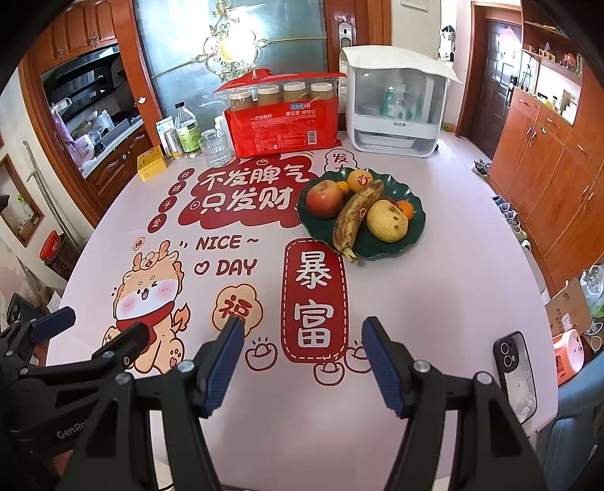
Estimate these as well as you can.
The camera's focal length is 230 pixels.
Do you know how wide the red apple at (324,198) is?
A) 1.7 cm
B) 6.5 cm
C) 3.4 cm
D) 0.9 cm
B
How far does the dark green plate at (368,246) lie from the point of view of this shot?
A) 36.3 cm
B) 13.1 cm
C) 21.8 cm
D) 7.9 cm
A
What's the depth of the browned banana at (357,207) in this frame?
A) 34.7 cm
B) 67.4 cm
A
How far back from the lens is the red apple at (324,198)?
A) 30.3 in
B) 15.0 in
B
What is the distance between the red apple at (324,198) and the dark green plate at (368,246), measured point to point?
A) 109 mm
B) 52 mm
A
